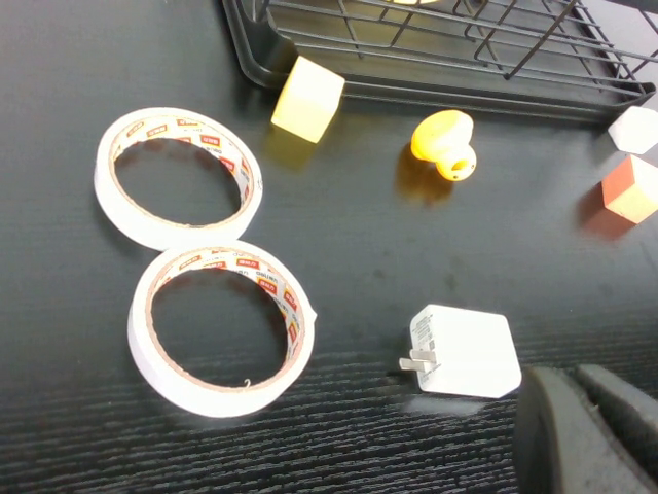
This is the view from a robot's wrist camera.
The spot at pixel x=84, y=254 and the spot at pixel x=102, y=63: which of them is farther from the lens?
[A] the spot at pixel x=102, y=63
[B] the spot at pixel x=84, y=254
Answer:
A
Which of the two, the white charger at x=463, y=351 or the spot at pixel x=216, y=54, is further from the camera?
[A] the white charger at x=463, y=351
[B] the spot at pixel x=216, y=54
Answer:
B
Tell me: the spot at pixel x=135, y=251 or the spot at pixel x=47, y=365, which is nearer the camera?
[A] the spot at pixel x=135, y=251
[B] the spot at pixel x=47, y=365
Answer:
B
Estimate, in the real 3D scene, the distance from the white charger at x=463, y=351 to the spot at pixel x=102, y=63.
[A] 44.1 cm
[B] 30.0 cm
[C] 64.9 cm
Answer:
B
